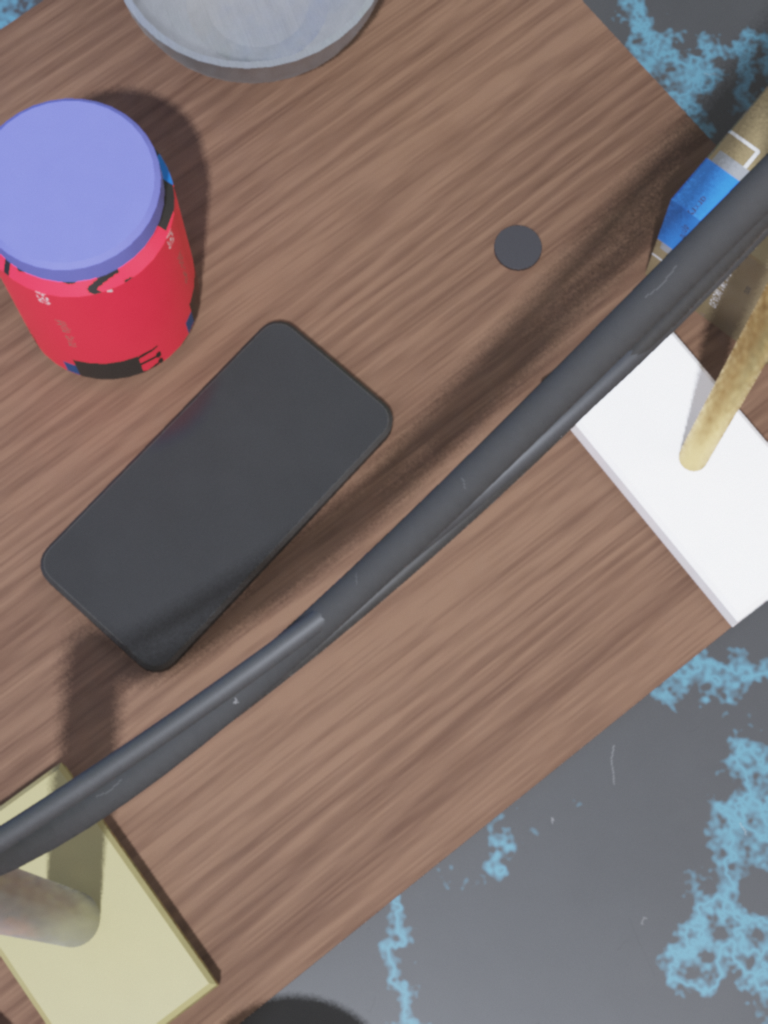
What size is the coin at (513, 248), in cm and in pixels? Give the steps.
Actual span ≈ 2.0 cm
Edges: (494, 248), (541, 248)
Span in the image = 541 − 494 = 47 px
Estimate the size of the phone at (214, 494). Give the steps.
Actual span ≈ 14.5 cm
Edges: (94, 624), (337, 364)
Span in the image = √((337 − 94)² + (624 − 364)²) = 356 px
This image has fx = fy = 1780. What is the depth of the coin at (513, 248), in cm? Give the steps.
Distance = focal length × actual span / span in the image = 1780 × 2.0 / 47 = 75.7 cm
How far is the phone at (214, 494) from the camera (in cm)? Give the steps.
Distance = focal length × actual span / span in the image = 1780 × 14.5 / 356 = 72.5 cm
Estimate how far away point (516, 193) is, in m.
0.766
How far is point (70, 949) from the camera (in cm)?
66.7
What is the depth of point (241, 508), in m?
0.720
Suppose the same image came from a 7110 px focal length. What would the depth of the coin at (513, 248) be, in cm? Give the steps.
Distance = focal length × actual span / span in the image = 7110 × 2.0 / 47 = 302.6 cm
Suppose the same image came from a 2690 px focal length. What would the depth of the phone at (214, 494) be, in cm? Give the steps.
Distance = focal length × actual span / span in the image = 2690 × 14.5 / 356 = 109.6 cm
